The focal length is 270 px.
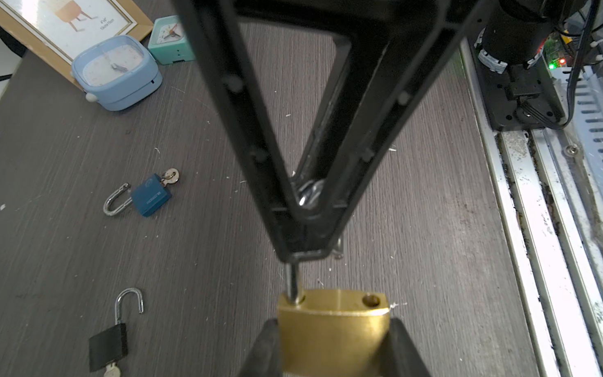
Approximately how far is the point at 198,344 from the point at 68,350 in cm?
13.9

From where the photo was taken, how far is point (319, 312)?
0.279 ft

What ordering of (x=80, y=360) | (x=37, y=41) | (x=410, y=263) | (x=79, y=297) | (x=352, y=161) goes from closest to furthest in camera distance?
(x=352, y=161) → (x=410, y=263) → (x=80, y=360) → (x=79, y=297) → (x=37, y=41)

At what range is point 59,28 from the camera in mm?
418

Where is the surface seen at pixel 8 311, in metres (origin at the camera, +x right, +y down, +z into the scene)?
(-0.316, 0.125, 0.343)

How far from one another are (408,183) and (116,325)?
1.058 ft

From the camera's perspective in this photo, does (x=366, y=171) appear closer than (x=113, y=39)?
Yes

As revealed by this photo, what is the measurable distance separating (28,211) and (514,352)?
559 millimetres

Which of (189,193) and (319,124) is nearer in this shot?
(319,124)

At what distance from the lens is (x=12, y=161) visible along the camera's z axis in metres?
0.43

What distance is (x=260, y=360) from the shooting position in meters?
0.08

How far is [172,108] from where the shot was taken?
0.40 m

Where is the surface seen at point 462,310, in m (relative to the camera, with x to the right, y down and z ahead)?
(0.144, 0.101, 0.231)

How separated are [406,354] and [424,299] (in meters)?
0.20

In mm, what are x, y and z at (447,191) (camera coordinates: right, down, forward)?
(153, 3, 271)

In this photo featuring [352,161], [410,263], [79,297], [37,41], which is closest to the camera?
[352,161]

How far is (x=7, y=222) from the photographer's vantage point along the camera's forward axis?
39.4 centimetres

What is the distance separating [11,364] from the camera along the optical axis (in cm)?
31.8

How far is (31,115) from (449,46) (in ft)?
1.99

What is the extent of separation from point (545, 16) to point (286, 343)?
1.047 ft

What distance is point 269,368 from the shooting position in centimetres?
7.5

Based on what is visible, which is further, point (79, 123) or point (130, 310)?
point (79, 123)

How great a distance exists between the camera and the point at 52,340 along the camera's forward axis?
0.32m
